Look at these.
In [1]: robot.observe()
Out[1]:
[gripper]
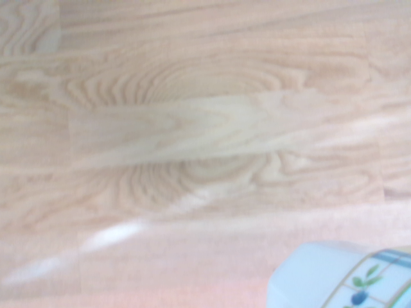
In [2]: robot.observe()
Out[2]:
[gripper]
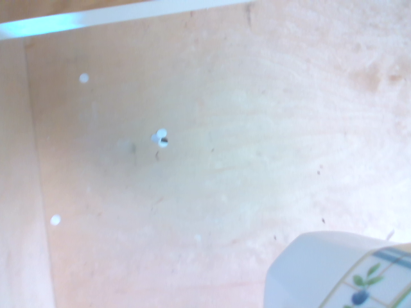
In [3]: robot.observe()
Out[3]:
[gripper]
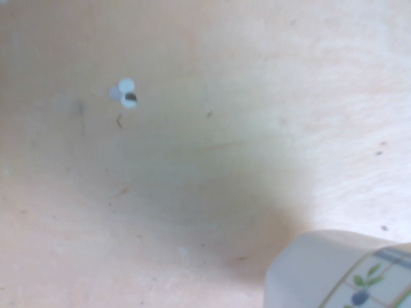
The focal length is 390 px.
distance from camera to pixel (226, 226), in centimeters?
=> Approximately 21.9 centimetres.
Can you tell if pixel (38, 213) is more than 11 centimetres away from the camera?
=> Yes.
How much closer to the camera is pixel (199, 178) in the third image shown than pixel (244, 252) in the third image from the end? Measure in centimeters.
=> 9.9 centimetres.
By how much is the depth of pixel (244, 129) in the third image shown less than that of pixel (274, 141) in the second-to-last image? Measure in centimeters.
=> 13.2 centimetres.
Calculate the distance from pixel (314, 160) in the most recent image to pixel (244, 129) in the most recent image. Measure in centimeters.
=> Approximately 4.2 centimetres.
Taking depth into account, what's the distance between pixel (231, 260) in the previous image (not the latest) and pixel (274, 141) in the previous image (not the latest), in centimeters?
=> Approximately 11.4 centimetres.
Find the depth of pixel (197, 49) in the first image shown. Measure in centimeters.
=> Approximately 32.6 centimetres.
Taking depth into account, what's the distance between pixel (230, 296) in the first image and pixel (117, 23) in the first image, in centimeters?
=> Approximately 24.4 centimetres.
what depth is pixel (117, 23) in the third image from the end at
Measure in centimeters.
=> Approximately 32.8 centimetres.
